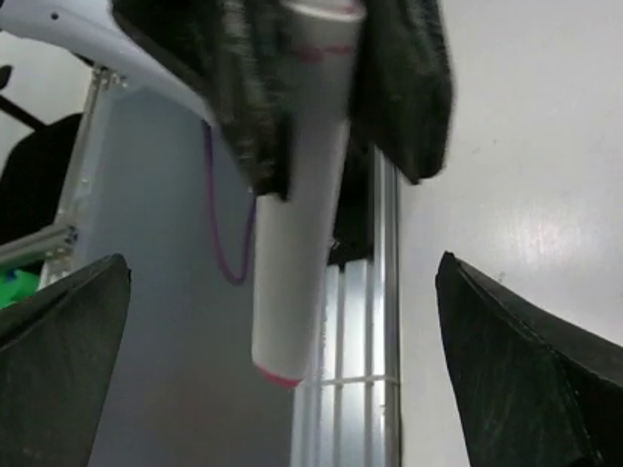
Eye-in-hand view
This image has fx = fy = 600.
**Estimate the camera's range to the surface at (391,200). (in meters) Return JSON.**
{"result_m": 0.534}

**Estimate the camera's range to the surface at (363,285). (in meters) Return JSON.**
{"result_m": 0.520}

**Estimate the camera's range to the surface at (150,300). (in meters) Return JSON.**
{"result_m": 0.699}

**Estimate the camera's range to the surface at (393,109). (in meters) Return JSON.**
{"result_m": 0.069}

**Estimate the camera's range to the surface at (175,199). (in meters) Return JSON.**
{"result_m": 0.741}

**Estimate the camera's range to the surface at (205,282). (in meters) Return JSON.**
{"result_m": 0.651}

